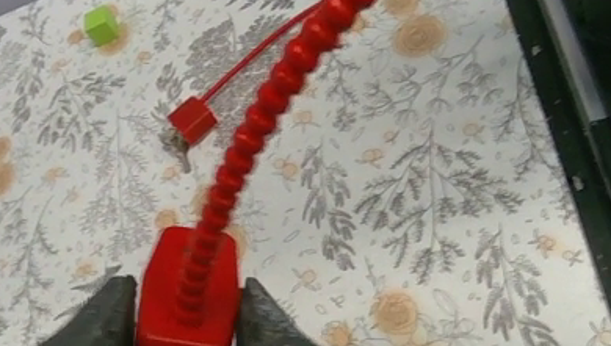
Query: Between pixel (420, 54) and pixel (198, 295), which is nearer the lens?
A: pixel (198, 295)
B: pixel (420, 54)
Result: A
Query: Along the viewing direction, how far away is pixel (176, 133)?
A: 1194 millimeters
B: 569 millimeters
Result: B
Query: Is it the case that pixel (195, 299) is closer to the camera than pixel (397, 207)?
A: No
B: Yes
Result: B
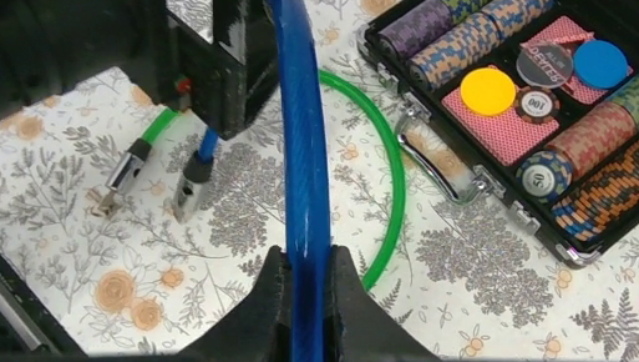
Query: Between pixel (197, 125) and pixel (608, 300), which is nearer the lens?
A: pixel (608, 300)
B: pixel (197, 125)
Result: A
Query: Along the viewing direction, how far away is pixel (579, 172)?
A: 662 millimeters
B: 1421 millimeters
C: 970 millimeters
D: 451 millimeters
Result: D
